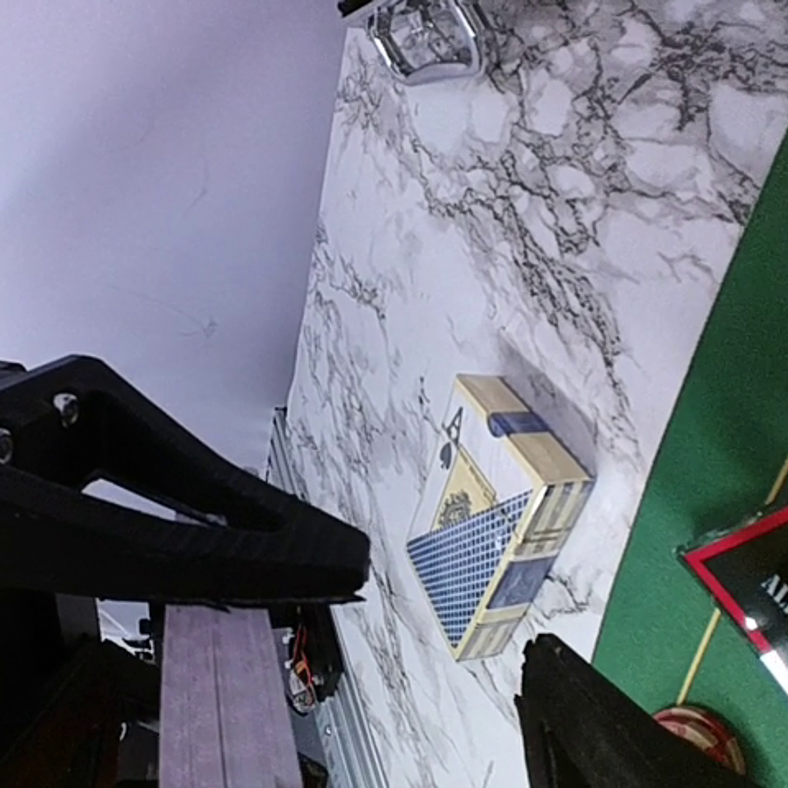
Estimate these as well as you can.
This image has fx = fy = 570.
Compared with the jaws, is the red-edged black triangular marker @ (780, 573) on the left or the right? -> To center on the red-edged black triangular marker @ (780, 573), the arm must translate right.
